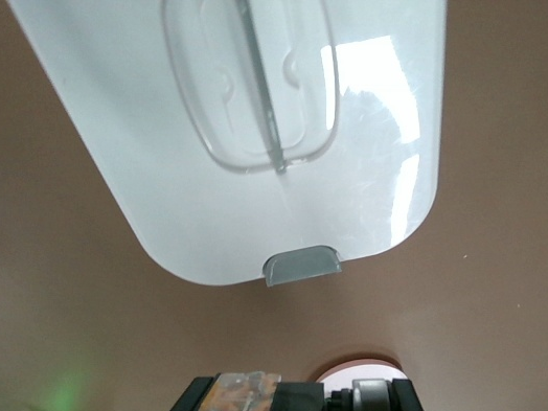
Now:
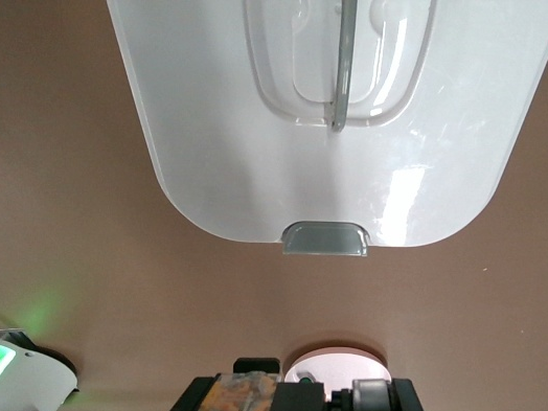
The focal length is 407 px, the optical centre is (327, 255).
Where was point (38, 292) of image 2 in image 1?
[60, 375]
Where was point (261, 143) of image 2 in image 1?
[224, 197]
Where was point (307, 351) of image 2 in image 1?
[326, 370]
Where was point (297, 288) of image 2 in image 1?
[297, 314]
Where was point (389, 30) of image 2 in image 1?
[304, 82]
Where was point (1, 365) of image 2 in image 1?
out of view
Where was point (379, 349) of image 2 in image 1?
[390, 355]
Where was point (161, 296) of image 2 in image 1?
[174, 352]
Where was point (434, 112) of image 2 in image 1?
[361, 137]
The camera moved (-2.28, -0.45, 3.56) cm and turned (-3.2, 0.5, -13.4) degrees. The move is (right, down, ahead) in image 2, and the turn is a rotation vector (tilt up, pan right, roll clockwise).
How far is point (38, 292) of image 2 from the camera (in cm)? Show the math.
Match in image 1: (60, 375)
Lens distortion: small
Without the rotation = (60, 375) rotated by (3.2, -0.5, 13.4) degrees = (40, 287)
Shift in y = 287 − 292 = -5 px, too small to triangulate
Depth by eye ≈ 56.3 cm
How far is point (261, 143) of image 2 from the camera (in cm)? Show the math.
Match in image 1: (224, 197)
Lens distortion: small
Without the rotation = (224, 197) rotated by (3.2, -0.5, 13.4) degrees = (238, 151)
Shift in x = 238 − 261 = -23 px
Pixels from centre = 238 − 327 = -89 px
Depth = (focal length × move right − pixels from centre × move ahead) / shift = (407 × (-2.28) − (-89) × 3.56) / (-23) = (-927.96 − (-316.84)) / (-23) = -611.12 / (-23) = 26.6 cm
